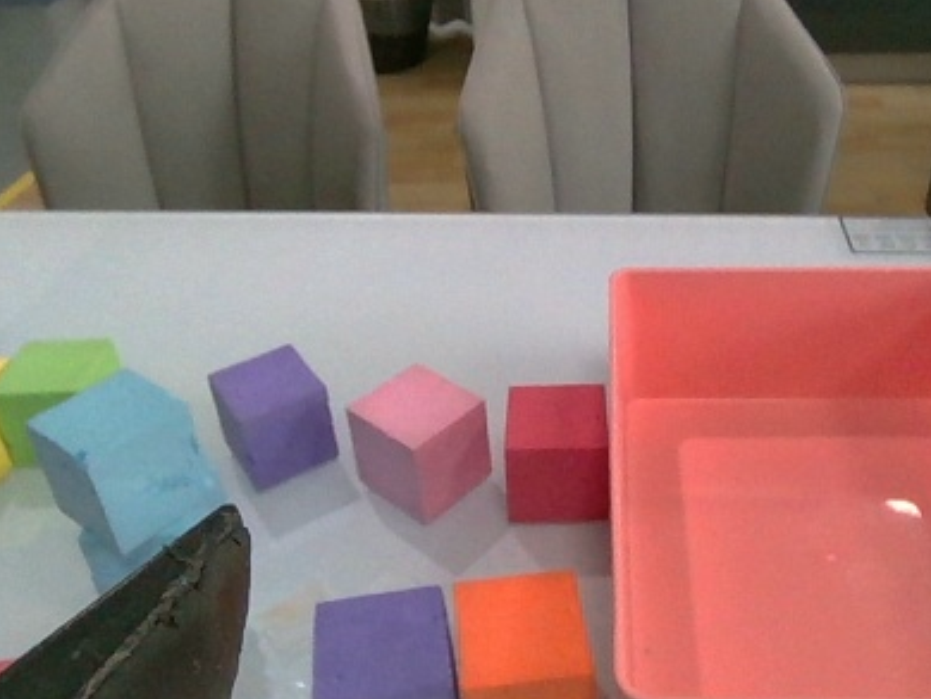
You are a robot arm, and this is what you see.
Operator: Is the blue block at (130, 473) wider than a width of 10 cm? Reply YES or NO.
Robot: NO
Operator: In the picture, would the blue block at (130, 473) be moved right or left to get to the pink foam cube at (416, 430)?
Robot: right
